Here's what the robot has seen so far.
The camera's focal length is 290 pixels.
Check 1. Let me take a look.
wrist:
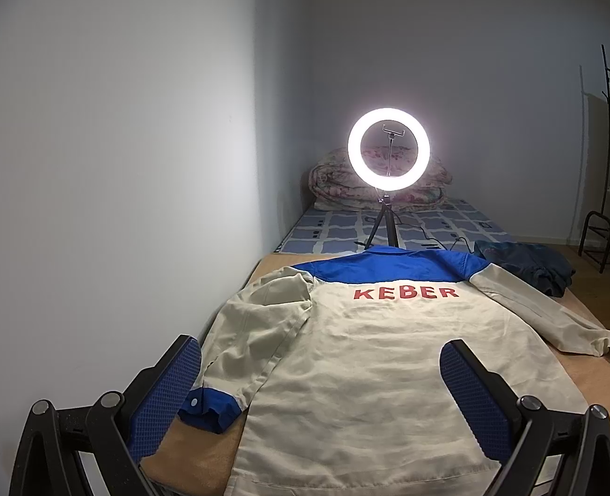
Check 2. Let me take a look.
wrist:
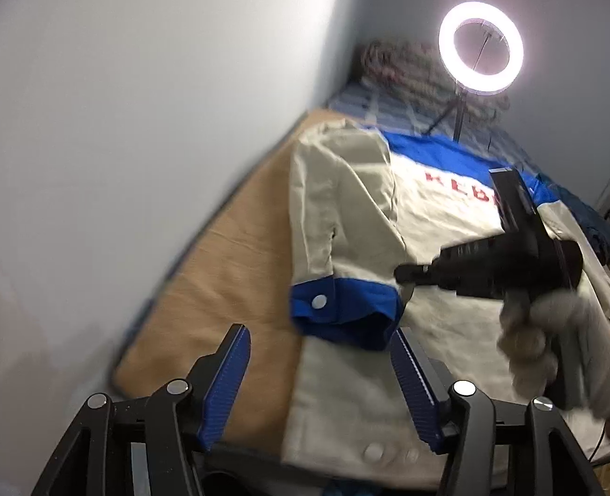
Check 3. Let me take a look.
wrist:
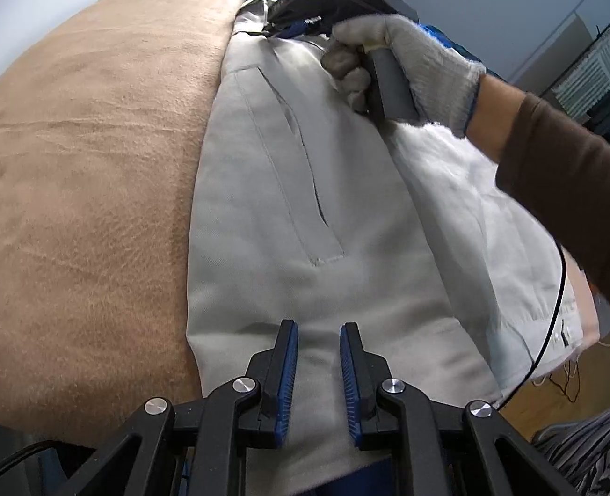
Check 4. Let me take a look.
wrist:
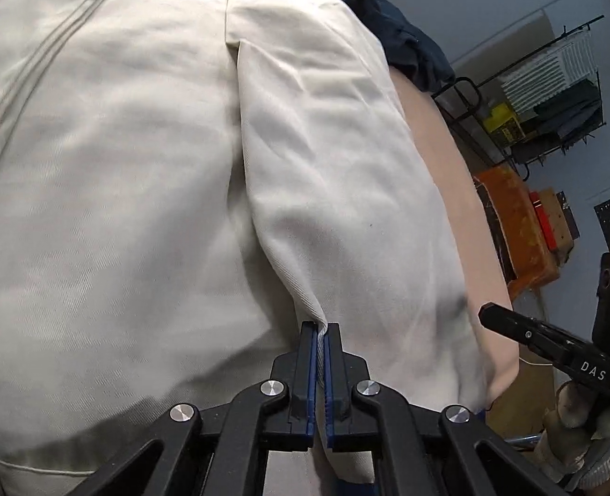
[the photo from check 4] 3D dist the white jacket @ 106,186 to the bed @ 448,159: 0.433 metres.
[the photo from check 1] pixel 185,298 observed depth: 0.511 metres.
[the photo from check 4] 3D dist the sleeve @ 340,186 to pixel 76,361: 0.161 metres.
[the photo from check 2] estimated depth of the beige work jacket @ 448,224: 0.426 metres.
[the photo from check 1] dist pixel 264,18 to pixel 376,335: 1.008 metres.
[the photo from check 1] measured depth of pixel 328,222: 1.301 metres.
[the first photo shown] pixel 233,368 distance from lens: 0.469 metres.
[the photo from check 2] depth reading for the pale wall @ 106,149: 0.162 metres.
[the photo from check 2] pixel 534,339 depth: 0.134 metres.
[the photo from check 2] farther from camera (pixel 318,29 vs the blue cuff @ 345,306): Pixel 318,29.
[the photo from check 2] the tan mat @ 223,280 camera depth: 0.281 metres.
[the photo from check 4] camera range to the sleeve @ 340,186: 0.172 metres.
